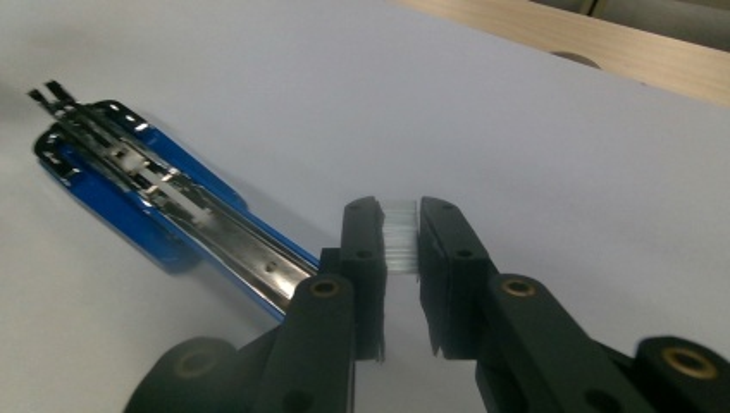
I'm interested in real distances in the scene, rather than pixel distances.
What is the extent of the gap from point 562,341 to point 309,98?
0.707 feet

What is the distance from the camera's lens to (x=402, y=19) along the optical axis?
28.8cm

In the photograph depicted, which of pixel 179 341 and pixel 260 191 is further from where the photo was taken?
pixel 260 191

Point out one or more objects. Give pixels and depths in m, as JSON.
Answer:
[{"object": "stapler", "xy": [164, 207], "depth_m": 0.160}]

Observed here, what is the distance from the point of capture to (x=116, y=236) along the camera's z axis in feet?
0.618

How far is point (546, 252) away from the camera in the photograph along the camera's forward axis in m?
0.171

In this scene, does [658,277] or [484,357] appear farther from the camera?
[658,277]

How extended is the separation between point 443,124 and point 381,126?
37 millimetres

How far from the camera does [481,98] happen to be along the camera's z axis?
232 mm

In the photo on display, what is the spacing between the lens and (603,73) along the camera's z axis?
0.241 m

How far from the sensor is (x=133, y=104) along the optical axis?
248 millimetres

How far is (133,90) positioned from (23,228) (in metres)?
0.112

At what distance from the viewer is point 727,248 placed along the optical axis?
0.167 meters

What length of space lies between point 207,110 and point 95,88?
0.092 metres

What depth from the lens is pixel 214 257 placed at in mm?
143

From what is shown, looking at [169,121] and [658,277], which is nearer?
[658,277]

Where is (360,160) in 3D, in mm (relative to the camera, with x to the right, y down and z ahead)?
(-2, -26, 209)

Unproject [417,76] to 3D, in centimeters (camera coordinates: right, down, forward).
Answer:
(3.6, -8.7, 24.8)
